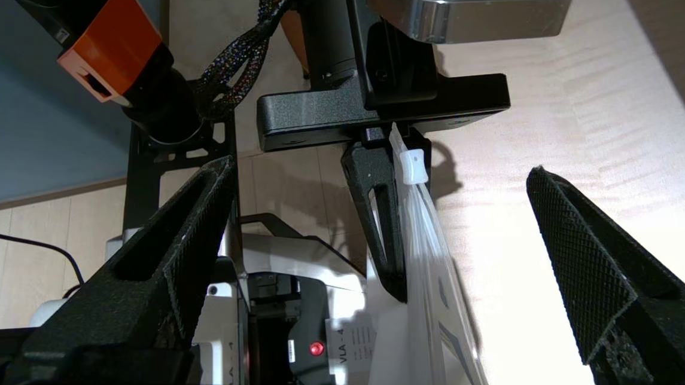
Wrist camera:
The surface at [570, 69] is how far from the bag located at [434, 292]?
27.6 centimetres
Is the bag located at [434, 292] nearer than 20 centimetres to the camera or not?
yep
What is the depth value of the surface at [35, 227]?
129.3 centimetres
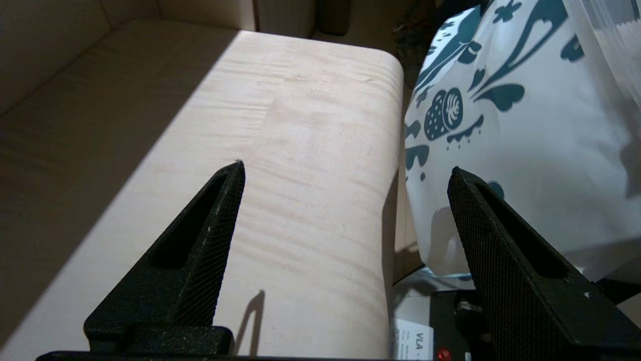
The surface at [352, 250] is how far from the surface at [230, 153]?
13.2 centimetres
Is the surface at [67, 17] nearer than 20 centimetres to the camera or not?
nope
What is the depth value of the surface at [289, 307]?
20.0 centimetres
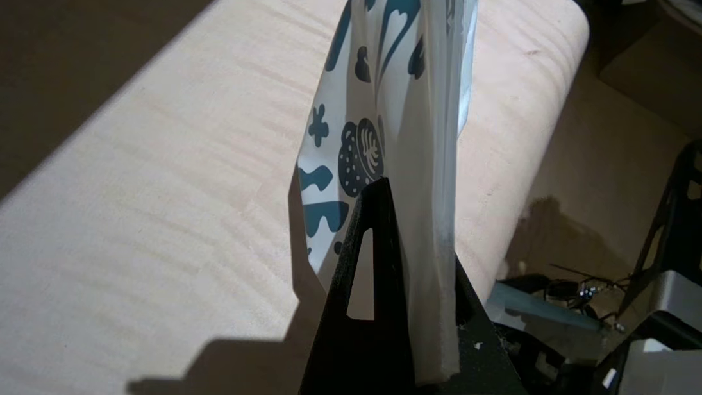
The surface at [665, 40] is how far from the surface at [581, 238]?
58.9 centimetres
Is the surface at [688, 149] nearer than 79 centimetres to the camera or not?
yep
What is the depth value of the surface at [657, 62]?
120.3 centimetres
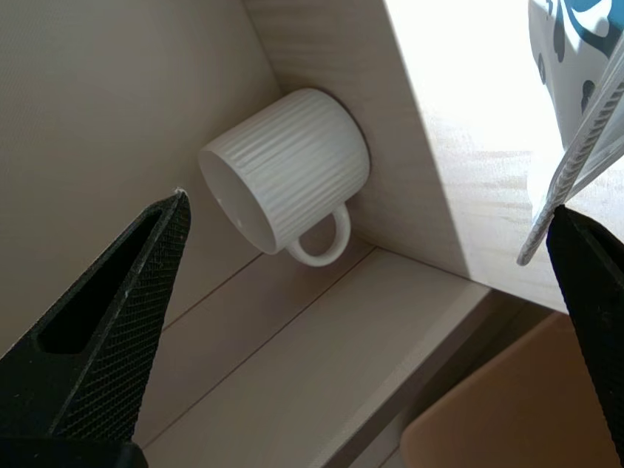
The surface at [500, 214] is how far from the white ribbed mug located at [285, 173]?
13.9 centimetres
Is the white ribbed mug located at [285, 173] nearer than 71 centimetres to the camera or not?
yep
What is the depth value of the surface at [0, 0]?
28.9 centimetres
